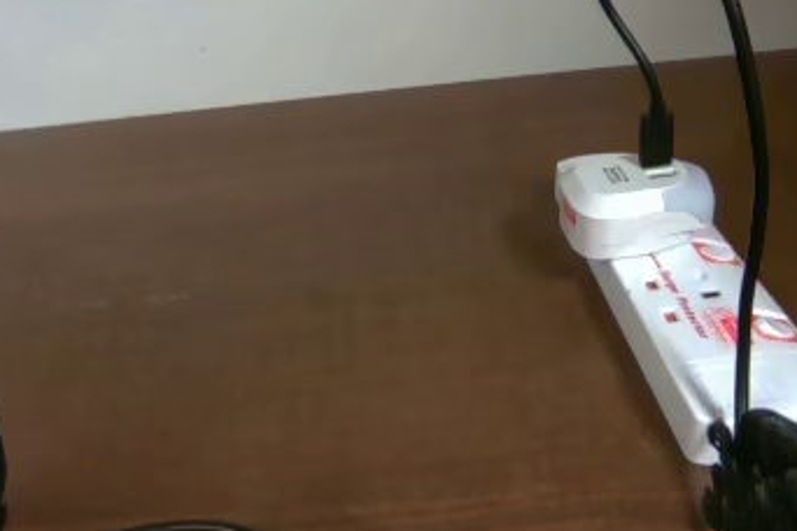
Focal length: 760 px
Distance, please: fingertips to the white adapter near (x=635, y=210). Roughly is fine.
approx. 0.29 m
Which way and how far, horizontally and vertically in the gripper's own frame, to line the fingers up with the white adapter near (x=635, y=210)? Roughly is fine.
right by 0.12 m, down by 0.10 m
